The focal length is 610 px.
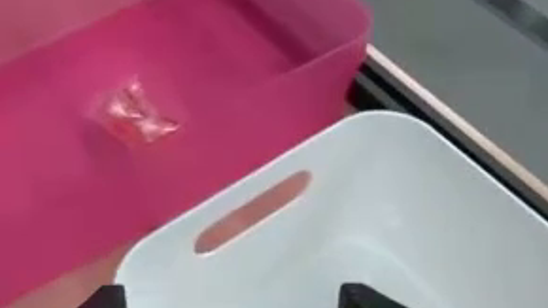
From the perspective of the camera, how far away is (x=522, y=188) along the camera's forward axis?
31.2cm

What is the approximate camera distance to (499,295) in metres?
0.25

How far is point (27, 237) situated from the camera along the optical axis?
0.840 ft

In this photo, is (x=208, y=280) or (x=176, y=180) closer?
(x=208, y=280)

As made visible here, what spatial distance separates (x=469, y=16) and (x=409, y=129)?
164.0 centimetres

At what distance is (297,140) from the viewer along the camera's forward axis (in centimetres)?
33.6

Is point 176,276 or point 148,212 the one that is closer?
point 176,276

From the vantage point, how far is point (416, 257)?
29.2 centimetres

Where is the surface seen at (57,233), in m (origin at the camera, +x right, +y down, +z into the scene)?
(-0.098, 0.036, 0.267)

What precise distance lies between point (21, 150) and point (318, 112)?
171 mm

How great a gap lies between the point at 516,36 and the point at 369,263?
1578 millimetres

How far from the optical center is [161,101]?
37.0 cm

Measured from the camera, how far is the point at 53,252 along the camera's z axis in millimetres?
275

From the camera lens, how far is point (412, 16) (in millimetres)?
1785

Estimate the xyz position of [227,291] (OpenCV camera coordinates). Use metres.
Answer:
(-0.021, 0.062, 0.271)

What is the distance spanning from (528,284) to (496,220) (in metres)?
0.03

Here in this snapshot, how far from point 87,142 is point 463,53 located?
1.48m

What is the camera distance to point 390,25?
1759 millimetres

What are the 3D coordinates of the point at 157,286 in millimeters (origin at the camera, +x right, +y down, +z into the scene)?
(-45, 50, 229)

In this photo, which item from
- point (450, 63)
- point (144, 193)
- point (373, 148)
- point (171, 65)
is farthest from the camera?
point (450, 63)

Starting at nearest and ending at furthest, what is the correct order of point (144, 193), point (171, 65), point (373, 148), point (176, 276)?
point (176, 276)
point (373, 148)
point (144, 193)
point (171, 65)

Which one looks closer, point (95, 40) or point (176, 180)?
point (176, 180)

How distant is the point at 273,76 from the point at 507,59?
1.43 meters
